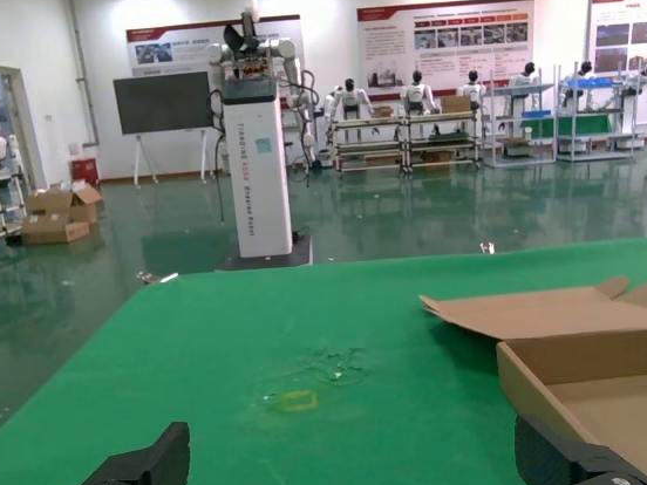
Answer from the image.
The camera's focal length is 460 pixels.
Find a white robot pedestal and give the pixel.
x=258, y=165
